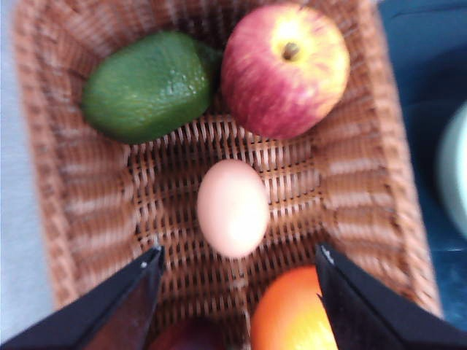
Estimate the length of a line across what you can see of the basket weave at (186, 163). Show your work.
Actual span ≈ 19.8 cm
Edge pixels: (38, 186), (403, 131)
Span in pixels = √((403 - 38)² + (186 - 131)²) = 369 px
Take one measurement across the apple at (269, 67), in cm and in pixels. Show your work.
Actual span ≈ 6.7 cm
Edge pixels: (224, 56), (345, 86)
Span in pixels = √((345 - 224)² + (86 - 56)²) = 125 px
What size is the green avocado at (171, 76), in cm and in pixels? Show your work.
Actual span ≈ 8.7 cm
Edge pixels: (86, 120), (220, 52)
Span in pixels = √((220 - 86)² + (120 - 52)²) = 150 px
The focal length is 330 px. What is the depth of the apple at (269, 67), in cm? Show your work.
Depth = focal length × actual span / span in pixels = 330 × 6.7 / 125 = 17.7 cm
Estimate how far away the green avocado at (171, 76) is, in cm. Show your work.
Depth = focal length × actual span / span in pixels = 330 × 8.7 / 150 = 19.1 cm
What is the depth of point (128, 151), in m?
0.223
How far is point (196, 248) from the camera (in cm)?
22.5
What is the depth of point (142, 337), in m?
0.104
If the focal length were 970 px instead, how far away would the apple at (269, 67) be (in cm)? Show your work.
Depth = focal length × actual span / span in pixels = 970 × 6.7 / 125 = 52.0 cm
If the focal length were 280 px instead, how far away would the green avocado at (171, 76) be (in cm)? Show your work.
Depth = focal length × actual span / span in pixels = 280 × 8.7 / 150 = 16.2 cm
